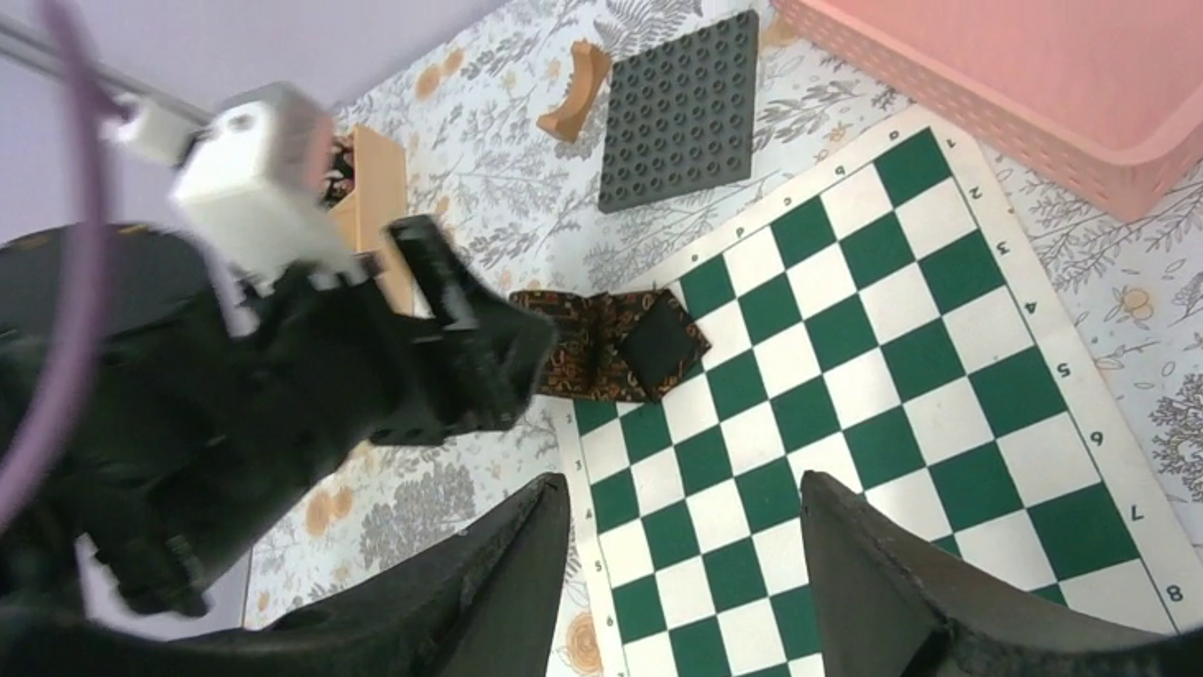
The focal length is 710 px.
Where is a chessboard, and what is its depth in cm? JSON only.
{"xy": [896, 373], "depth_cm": 39.7}
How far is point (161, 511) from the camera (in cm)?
21.9
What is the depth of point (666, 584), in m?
0.452
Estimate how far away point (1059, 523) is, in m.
0.338
